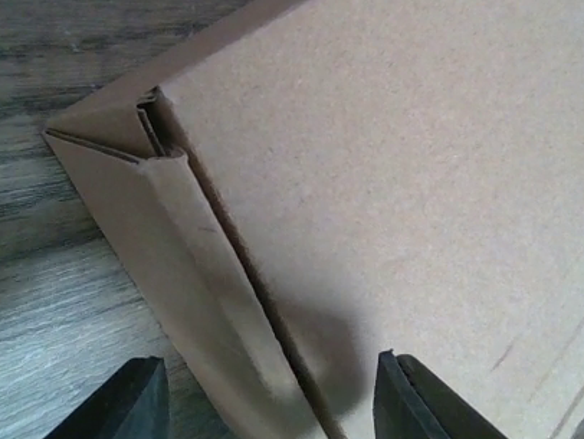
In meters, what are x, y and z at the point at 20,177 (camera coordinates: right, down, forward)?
(-0.053, -0.008, 0.108)

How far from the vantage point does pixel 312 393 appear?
9.6 centimetres

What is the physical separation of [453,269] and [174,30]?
79 mm

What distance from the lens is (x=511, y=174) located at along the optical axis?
0.122 metres

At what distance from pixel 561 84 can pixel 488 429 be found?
0.304ft

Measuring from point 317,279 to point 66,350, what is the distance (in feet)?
0.209

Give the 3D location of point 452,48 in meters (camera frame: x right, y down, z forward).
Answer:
(0.030, -0.032, 0.104)

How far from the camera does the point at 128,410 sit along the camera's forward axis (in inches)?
2.90

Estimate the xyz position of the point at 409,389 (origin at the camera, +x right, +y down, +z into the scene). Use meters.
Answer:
(0.016, 0.023, 0.080)

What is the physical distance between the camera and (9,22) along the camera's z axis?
10.2 centimetres

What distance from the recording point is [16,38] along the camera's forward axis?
10.3 cm

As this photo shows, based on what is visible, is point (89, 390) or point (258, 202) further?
point (89, 390)

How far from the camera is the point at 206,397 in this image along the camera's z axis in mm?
148

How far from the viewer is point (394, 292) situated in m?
0.103

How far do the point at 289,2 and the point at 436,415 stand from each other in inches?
2.41

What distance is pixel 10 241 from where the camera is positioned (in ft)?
0.359

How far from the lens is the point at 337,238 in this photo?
0.301 feet

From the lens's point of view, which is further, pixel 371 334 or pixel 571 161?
pixel 571 161

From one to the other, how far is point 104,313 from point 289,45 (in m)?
0.076

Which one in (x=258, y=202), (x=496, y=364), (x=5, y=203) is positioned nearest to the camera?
(x=258, y=202)

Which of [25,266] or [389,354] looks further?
[25,266]

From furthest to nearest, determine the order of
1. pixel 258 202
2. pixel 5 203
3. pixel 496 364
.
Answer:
pixel 496 364, pixel 5 203, pixel 258 202
